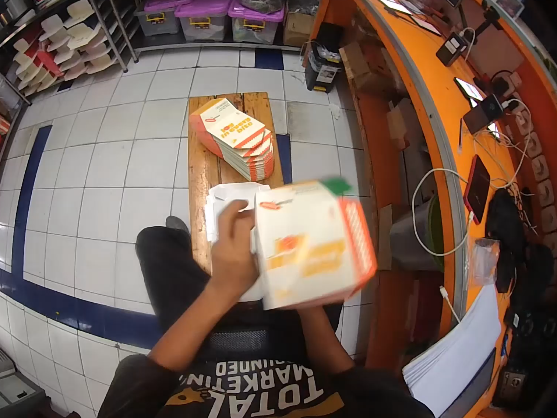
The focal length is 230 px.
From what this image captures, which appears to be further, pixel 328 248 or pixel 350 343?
pixel 350 343

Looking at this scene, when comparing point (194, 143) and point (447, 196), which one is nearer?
point (447, 196)

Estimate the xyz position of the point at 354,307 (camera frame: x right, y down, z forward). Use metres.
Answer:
(0.419, 0.517, 1.081)

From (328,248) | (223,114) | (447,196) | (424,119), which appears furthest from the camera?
(223,114)

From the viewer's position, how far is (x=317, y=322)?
1.082 ft

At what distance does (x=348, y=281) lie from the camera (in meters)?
0.251

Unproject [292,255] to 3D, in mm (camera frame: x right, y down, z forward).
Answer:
(17, 53, 259)

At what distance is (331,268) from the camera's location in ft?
0.823

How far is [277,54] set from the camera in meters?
1.355

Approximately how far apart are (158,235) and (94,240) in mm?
765

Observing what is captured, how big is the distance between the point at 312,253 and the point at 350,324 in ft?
3.452

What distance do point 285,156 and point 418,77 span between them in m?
0.860

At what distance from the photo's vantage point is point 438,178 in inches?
14.87

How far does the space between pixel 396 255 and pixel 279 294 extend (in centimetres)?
70.4

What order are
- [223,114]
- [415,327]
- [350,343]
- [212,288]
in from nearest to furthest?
[212,288]
[223,114]
[415,327]
[350,343]

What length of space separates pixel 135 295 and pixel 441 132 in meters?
1.298

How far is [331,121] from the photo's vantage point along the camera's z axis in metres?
1.284

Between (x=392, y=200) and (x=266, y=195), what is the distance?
0.764 metres

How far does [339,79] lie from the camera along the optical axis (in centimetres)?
140.3

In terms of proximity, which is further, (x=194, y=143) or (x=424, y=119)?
(x=194, y=143)

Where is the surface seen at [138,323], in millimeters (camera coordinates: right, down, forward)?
(-662, 568, 852)

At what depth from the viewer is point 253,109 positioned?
738 millimetres

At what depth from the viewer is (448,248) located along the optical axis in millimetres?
349
